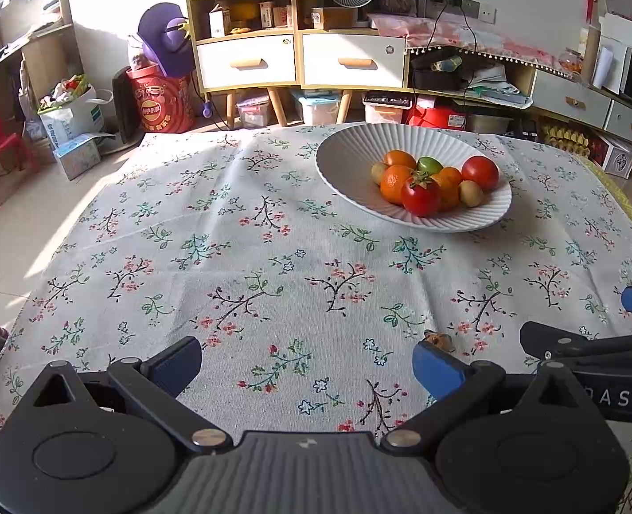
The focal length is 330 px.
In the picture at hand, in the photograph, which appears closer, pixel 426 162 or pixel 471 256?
pixel 471 256

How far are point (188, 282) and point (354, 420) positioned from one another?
17.5cm

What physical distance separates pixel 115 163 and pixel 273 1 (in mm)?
905

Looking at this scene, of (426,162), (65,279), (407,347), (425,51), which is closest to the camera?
(407,347)

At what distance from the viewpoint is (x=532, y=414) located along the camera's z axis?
58 millimetres

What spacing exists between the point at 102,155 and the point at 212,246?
130.8 cm

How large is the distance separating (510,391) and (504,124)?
140.9cm

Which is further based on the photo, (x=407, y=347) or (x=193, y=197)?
(x=193, y=197)

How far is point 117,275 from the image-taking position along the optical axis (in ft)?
0.893

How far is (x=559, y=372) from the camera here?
0.241ft

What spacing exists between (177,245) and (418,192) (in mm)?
226

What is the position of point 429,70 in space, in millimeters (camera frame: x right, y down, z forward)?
(404, -658, 985)

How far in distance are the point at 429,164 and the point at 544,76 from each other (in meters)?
1.122

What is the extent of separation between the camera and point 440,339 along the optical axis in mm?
218

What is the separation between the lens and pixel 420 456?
5.6 cm

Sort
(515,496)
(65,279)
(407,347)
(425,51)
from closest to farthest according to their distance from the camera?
(515,496) < (407,347) < (65,279) < (425,51)

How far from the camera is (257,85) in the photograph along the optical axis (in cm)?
108.4

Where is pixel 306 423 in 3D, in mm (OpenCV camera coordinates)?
(-6, 102, 185)

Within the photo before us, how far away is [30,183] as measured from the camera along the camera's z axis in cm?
115.3

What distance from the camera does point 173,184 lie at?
0.372m

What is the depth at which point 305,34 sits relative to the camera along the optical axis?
36.78 inches

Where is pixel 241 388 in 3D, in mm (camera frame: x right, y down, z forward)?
(-49, 87, 202)

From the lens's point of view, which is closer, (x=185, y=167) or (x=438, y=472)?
(x=438, y=472)
